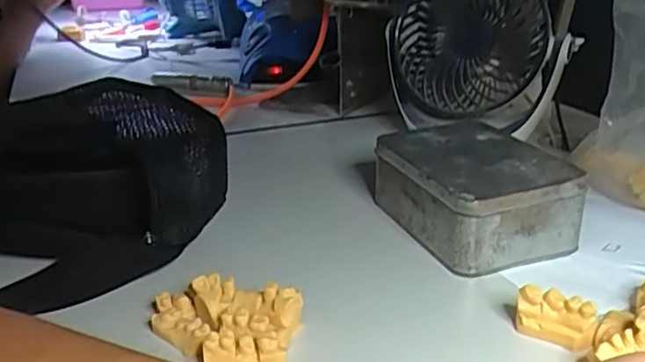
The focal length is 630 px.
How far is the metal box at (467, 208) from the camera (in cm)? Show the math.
Edge pixels: (374, 199), (585, 199)
Real span ≈ 14.0 cm
Span in pixels = 585 - 374 = 211 px
Depth = focal length × real span / span in pixels = 630 × 14.0 / 211 = 41.8 cm
